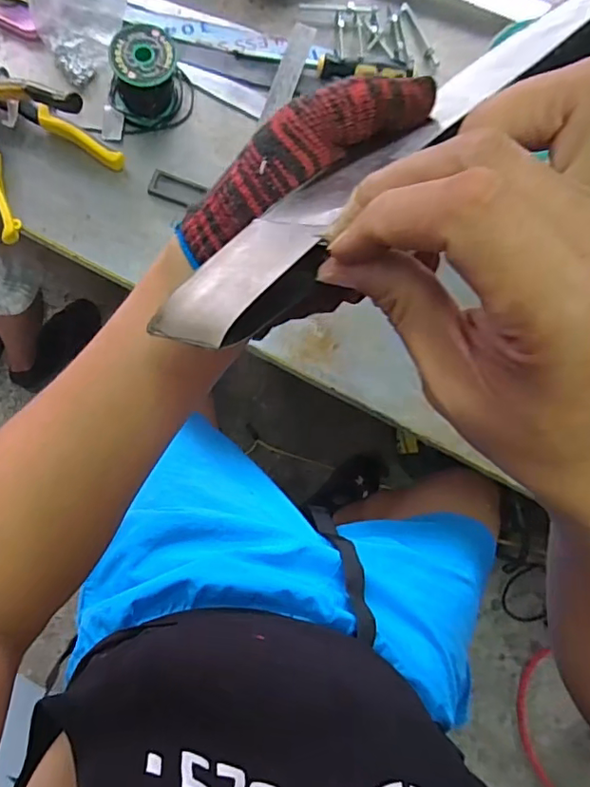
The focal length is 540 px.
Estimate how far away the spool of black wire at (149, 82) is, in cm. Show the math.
Edges: (142, 24), (148, 129)
Physical span ~ 11.5 cm
Span in the image = sqrt((148 - 142)**2 + (129 - 24)**2) = 105 px
Distance = focal length * physical span / span in the image = 540 * 11.5 / 105 = 59.1 cm
